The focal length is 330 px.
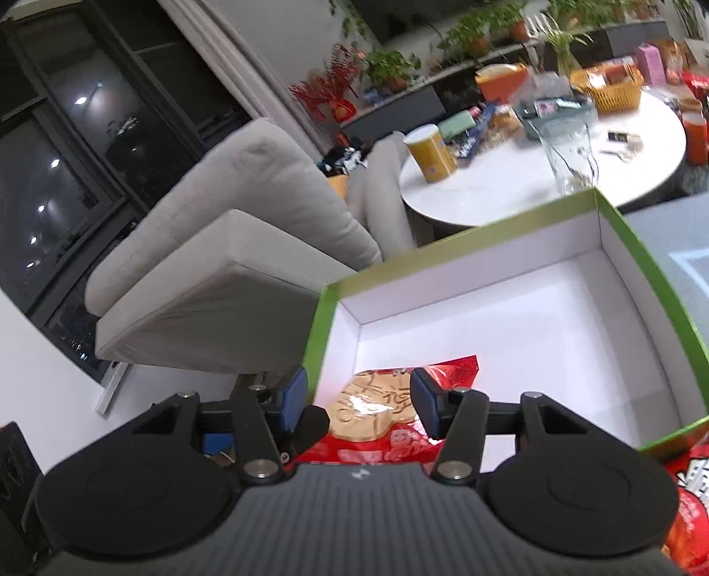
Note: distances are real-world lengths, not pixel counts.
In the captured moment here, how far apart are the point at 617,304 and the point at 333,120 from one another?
2284mm

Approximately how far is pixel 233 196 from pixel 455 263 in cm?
28.5

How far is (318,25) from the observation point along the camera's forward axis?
5.461 feet

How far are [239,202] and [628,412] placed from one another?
0.455 m

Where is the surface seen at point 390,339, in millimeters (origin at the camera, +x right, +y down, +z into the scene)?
(33, 45, 332)

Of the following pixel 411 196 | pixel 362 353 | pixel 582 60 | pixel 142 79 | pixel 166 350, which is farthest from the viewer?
pixel 582 60

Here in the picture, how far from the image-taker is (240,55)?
163.8 centimetres

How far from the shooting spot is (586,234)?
0.798 ft

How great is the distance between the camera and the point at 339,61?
1804mm

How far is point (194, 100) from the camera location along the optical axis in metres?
1.524

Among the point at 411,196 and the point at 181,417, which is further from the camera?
the point at 411,196

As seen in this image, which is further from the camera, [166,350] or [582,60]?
[582,60]

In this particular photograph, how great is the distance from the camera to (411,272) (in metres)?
0.307

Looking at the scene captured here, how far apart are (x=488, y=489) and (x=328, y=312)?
28.1 centimetres

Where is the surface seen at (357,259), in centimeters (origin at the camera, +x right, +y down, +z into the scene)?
(0.0, -6.0, 56.0)

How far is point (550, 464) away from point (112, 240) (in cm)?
138.9

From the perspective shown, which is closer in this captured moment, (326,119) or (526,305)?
(526,305)

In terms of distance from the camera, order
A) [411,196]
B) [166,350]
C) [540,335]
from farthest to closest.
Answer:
[411,196], [166,350], [540,335]

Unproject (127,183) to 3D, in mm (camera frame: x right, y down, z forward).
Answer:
(-943, -459, 1049)

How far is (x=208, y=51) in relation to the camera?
151.0cm

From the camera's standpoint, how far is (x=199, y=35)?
1430 millimetres

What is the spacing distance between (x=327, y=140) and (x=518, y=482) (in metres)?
2.443

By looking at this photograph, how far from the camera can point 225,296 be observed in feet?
1.233
